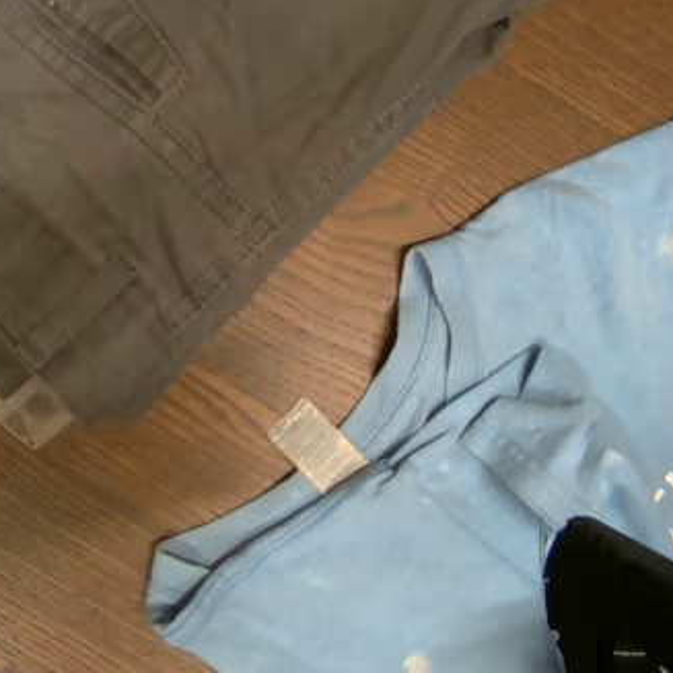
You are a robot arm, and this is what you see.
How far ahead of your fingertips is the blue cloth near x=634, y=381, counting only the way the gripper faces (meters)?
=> 0.213 m.
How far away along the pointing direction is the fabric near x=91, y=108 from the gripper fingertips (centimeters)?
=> 18.5 cm.
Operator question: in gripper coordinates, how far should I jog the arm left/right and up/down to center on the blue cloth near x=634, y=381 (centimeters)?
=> Right 20.0 cm and down 11.0 cm.
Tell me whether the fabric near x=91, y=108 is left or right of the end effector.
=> Left.
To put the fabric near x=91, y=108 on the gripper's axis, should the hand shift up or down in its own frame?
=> Up.
